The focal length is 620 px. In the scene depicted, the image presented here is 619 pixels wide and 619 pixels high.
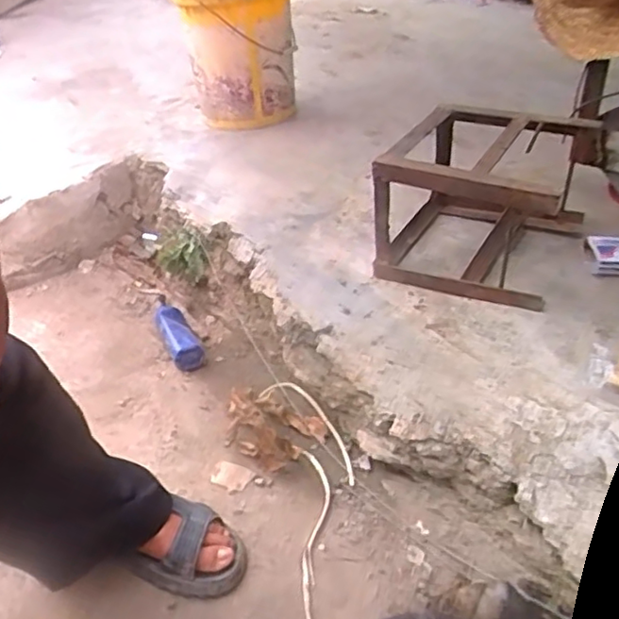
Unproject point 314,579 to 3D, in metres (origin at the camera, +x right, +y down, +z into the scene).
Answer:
(0.007, 0.373, 0.853)

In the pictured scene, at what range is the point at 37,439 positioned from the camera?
0.731 m

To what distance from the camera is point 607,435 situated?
0.808 m

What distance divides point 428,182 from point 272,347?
1.494 ft

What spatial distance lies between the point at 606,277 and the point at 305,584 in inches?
27.36

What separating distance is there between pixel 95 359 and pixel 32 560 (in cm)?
58.0

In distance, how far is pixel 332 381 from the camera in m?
1.001

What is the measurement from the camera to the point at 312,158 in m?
1.598

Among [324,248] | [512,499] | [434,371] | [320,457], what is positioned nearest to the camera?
[512,499]

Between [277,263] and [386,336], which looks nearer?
[386,336]

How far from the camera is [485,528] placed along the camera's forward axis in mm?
878

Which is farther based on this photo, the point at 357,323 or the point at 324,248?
the point at 324,248

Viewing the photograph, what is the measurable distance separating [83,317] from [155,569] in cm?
73.2

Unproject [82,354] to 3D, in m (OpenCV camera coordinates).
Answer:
(-0.469, 0.093, 1.278)

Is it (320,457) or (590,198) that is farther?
(590,198)

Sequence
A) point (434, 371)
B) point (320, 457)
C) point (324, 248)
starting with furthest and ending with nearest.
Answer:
point (324, 248) > point (320, 457) > point (434, 371)

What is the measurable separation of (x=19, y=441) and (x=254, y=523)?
371mm

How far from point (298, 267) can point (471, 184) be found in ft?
1.293

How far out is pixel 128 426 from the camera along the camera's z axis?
110.1 cm

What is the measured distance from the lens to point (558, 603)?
0.789 meters

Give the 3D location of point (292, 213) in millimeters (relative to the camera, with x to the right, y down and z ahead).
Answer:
(-35, -205, 1324)

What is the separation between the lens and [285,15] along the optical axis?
1.671m

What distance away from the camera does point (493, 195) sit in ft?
2.964
